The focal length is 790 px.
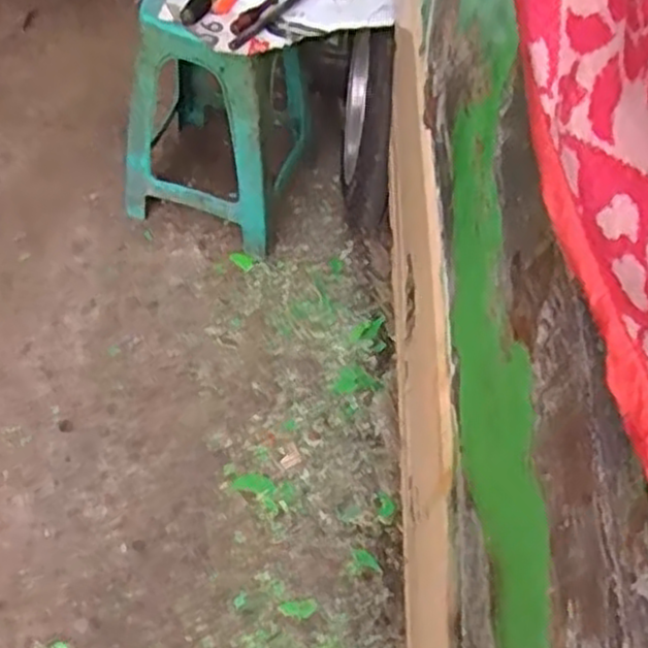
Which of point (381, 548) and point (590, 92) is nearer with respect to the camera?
point (590, 92)

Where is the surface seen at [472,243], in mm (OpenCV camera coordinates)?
(140, -76, 766)

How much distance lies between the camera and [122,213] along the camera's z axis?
5.529 ft

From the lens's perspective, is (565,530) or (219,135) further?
(219,135)

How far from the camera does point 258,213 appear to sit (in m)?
1.584

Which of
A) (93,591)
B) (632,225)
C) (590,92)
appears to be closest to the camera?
(632,225)

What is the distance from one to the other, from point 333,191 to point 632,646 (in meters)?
1.401

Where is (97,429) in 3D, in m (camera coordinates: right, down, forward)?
(-0.414, 0.193, 1.416)

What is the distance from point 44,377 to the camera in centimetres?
146.4

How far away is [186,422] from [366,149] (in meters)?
0.604

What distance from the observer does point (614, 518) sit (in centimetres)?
43.3

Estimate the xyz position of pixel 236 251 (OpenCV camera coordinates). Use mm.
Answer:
(-182, -150, 1643)

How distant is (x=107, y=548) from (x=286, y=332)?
520 millimetres

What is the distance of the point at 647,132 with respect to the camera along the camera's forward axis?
17.77 inches

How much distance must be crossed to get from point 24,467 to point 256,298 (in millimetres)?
544

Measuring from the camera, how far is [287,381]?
1.479m

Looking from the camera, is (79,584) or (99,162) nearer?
(79,584)

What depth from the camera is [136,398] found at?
1.454 meters

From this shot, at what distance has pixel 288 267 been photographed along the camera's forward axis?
5.374ft

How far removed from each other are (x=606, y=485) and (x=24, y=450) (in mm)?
1172

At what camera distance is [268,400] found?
1.452m

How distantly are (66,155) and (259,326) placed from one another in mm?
611

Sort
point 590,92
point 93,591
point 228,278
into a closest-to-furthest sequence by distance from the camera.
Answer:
point 590,92
point 93,591
point 228,278
